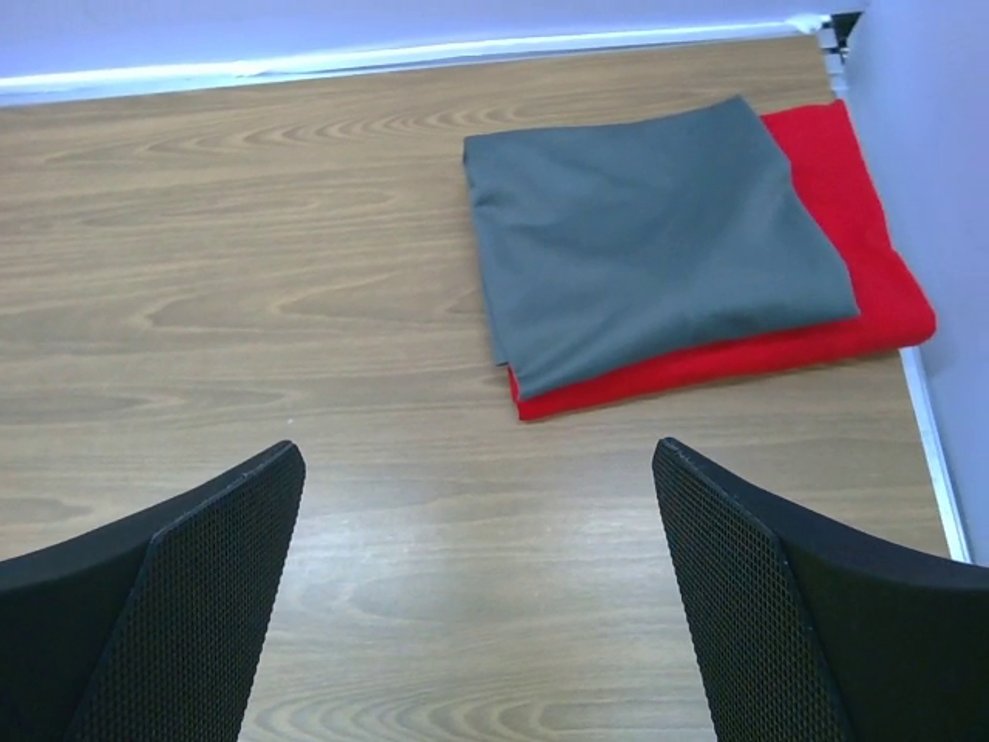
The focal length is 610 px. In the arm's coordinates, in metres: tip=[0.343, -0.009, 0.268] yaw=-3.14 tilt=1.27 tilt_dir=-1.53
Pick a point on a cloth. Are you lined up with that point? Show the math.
Cloth: pixel (640, 240)
Where the gripper would land, going straight down: (534, 559)
Gap right in the image ≈ 0.078 m
Gap up in the image ≈ 0.191 m
Image right, in the arm's axes = (cos(yaw), sin(yaw)) = (cos(-3.14), sin(-3.14)) = (-1.000, -0.002)
Image up, in the arm's axes = (-sin(yaw), cos(yaw)) = (0.002, -1.000)
Move = gap right × image right + gap up × image up = 0.078 × (-1.000, -0.002) + 0.191 × (0.002, -1.000) = (-0.078, -0.191) m
Target = tip + move = (0.343, -0.009) + (-0.078, -0.191) = (0.265, -0.200) m
Length of the move = √((-0.078)² + (-0.191)²) = 0.206 m
Lined up (within 0.02 m)? 0.206 ≥ 0.02, so no
